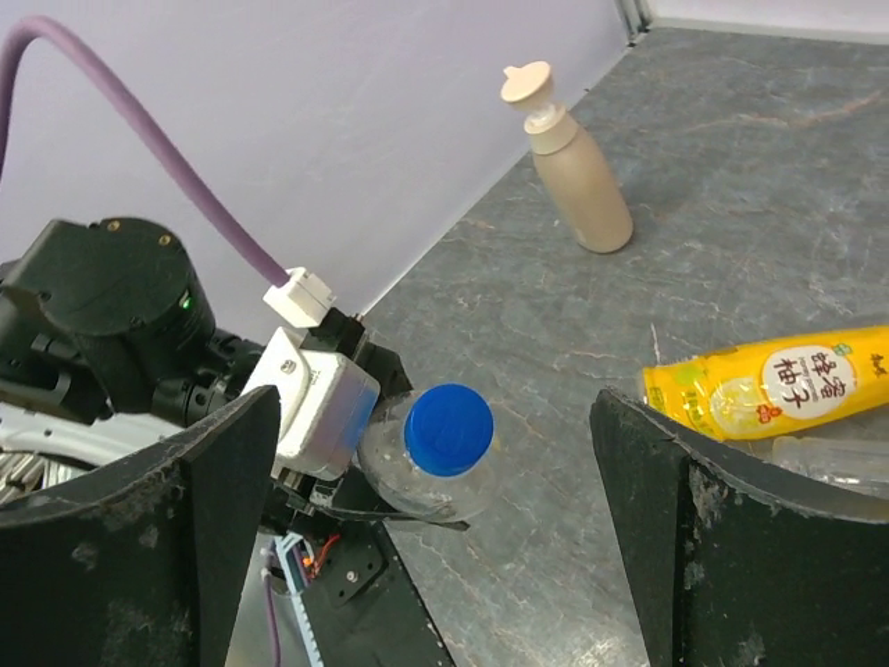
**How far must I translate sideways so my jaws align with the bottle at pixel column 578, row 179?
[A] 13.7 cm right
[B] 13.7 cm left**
A

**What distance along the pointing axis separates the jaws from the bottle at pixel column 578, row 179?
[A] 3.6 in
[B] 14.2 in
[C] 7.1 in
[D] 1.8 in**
B

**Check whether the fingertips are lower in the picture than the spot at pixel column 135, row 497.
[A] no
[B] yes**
A

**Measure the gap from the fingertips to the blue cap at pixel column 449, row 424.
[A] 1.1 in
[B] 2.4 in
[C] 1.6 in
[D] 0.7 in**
C

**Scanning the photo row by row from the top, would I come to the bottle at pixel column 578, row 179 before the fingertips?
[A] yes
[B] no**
A

